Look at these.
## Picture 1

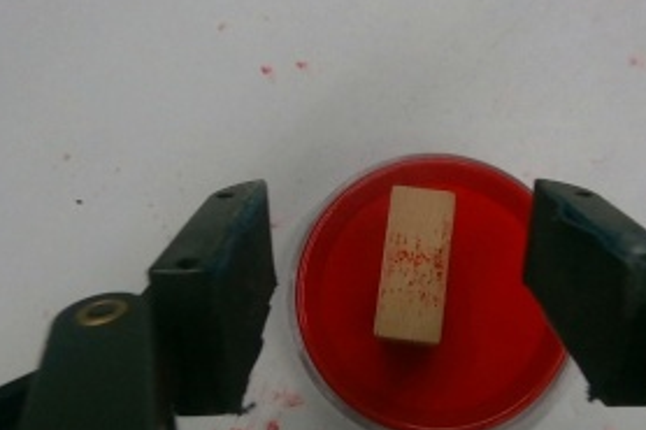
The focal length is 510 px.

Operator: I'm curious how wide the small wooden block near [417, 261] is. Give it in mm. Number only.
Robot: 15
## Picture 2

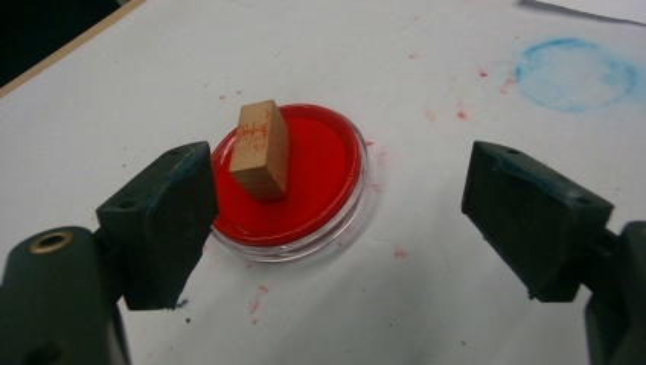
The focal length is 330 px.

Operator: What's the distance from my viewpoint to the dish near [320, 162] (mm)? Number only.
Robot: 146
